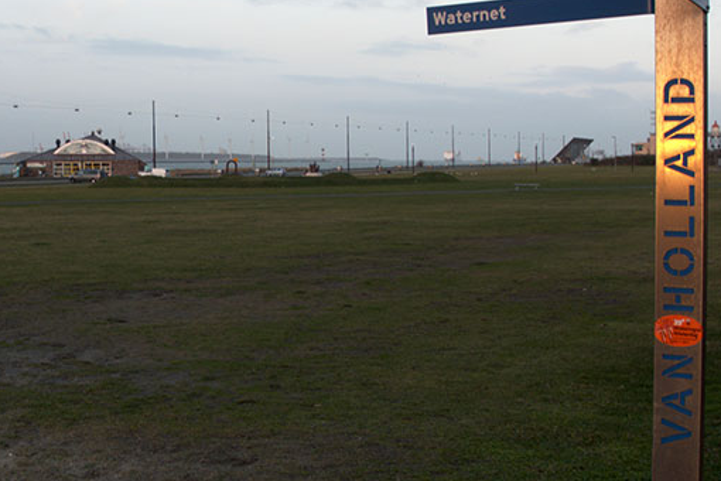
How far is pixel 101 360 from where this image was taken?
10.5 meters

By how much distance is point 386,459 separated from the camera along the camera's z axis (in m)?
7.01

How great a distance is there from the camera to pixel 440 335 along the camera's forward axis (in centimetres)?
1174

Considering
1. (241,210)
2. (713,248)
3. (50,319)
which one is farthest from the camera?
(241,210)

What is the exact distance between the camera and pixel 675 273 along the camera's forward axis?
13.5ft

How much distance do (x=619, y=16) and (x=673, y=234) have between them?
2.58 ft

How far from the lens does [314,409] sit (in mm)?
8418

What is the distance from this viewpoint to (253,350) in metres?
11.0

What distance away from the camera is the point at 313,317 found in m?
13.2

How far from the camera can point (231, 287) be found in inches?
640

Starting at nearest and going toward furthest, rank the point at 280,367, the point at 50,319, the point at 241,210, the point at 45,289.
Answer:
the point at 280,367, the point at 50,319, the point at 45,289, the point at 241,210

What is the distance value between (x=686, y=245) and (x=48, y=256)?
718 inches

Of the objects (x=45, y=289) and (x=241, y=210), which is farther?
(x=241, y=210)

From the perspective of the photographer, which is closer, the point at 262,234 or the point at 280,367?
the point at 280,367

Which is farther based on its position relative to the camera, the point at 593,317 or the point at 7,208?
the point at 7,208

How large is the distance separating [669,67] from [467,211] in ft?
108

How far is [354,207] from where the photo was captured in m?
40.4

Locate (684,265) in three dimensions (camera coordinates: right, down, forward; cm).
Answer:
(106, 8, 407)

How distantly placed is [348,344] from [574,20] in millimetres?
7231

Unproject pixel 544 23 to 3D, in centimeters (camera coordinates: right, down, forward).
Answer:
(65, -78, 435)

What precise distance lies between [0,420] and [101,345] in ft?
10.8

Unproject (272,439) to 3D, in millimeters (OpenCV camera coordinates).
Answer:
(-580, 1298, 7532)

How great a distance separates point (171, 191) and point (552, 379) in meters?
47.9
